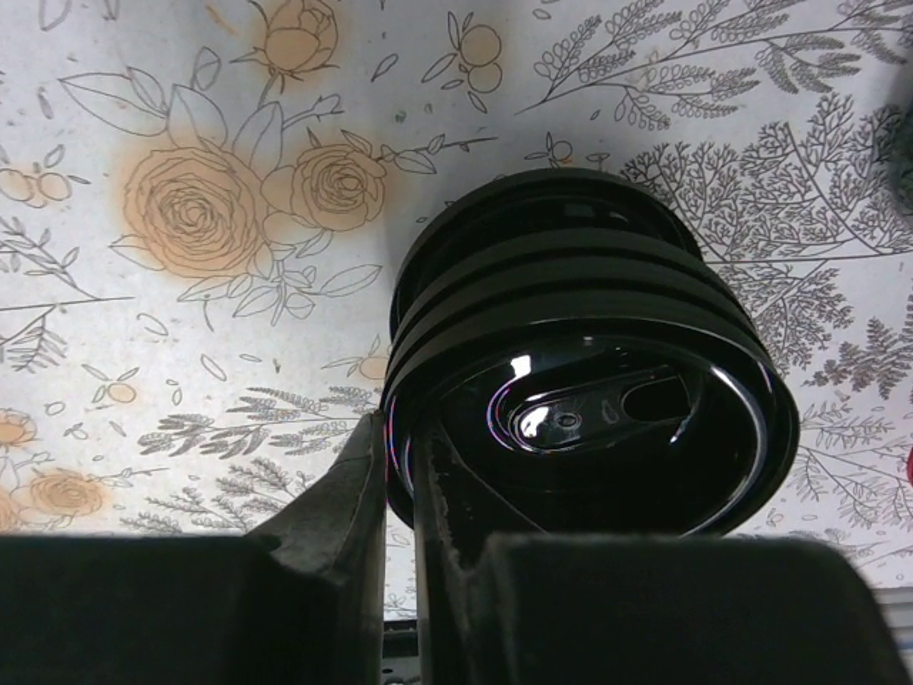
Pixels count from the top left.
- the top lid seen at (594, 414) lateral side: right
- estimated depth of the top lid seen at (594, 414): 14.3 cm
